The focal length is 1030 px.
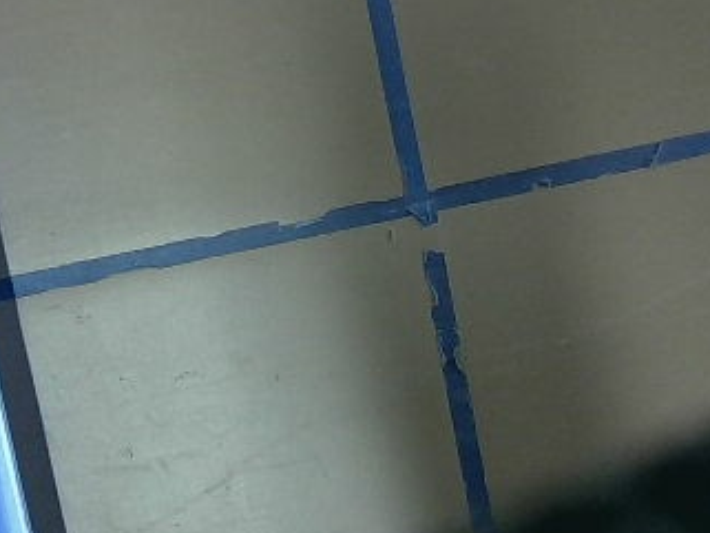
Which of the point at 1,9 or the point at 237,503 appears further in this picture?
the point at 237,503

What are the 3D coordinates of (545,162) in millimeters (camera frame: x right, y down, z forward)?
(82, -45, 454)

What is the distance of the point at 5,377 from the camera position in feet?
1.477

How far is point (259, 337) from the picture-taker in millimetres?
457

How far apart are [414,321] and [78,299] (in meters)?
0.150

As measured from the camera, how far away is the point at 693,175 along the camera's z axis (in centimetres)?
46.0

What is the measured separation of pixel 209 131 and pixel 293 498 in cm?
17.1

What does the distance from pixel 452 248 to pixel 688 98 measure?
11.9 centimetres

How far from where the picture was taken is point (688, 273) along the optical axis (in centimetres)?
46.6

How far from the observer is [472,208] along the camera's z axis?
1.492 ft

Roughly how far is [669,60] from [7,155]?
288mm

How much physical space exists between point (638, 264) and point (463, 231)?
78mm

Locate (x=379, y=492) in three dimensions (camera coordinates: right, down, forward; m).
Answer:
(0.011, 0.103, 0.471)

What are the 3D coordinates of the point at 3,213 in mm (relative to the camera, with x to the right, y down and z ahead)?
(-154, -23, 440)

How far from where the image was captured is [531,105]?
0.450 m

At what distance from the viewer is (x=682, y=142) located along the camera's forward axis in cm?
45.7

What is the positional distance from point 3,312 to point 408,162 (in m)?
0.191

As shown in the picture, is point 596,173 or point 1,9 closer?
point 1,9

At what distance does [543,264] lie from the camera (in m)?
0.460

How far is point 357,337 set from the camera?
460mm
